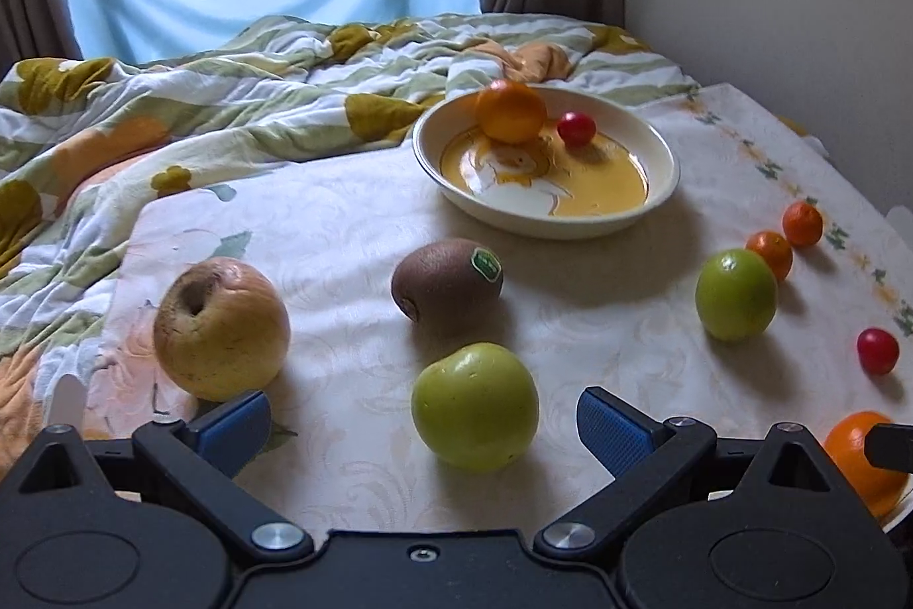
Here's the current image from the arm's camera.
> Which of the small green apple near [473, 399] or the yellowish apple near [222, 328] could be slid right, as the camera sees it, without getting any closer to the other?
The small green apple
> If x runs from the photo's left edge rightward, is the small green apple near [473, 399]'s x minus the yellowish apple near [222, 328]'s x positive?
Yes
